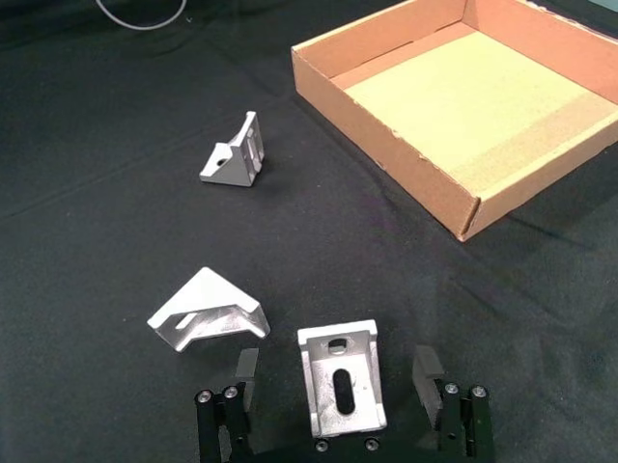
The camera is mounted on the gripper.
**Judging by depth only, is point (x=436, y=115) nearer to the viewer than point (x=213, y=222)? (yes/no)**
No

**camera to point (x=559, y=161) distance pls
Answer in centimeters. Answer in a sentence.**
The scene depth at point (x=559, y=161) is 23.4 cm.

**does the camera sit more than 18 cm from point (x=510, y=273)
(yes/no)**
Yes

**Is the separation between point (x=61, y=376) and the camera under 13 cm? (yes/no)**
No

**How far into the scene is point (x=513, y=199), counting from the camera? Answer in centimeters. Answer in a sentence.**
Point (x=513, y=199) lies at roughly 23.5 cm from the camera.

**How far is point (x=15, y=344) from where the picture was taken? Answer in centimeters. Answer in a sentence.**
The photo places point (x=15, y=344) at a depth of 21.8 cm.

